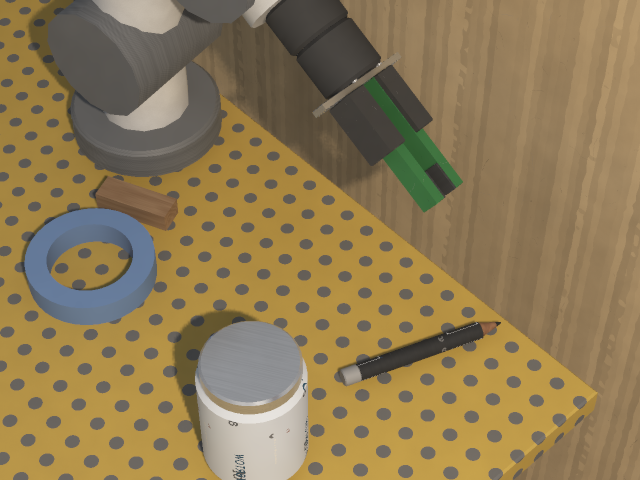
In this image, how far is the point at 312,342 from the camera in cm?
128.4

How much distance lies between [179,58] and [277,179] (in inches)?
5.99

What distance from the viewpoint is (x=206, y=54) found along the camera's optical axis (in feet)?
6.362

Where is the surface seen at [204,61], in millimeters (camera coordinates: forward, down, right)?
(1954, -233, -151)

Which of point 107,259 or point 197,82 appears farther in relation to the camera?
point 197,82

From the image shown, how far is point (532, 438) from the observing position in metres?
1.221

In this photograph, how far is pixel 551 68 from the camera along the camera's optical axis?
55.79 inches

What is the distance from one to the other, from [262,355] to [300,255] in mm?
232

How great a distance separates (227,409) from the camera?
1110mm

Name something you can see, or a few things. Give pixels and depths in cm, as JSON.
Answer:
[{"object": "jar", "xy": [253, 402], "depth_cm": 110.1}, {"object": "block", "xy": [137, 202], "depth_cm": 136.3}]

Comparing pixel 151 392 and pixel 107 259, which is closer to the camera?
pixel 151 392

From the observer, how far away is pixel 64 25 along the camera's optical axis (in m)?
1.314

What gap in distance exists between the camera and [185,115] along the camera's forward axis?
1.413 meters

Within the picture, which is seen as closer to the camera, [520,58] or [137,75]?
[137,75]

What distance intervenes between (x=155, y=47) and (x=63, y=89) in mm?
211

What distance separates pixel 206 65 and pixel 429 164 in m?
0.770

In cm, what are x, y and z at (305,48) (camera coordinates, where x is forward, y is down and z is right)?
(121.5, -15.6, -1.2)

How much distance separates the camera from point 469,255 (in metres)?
1.712
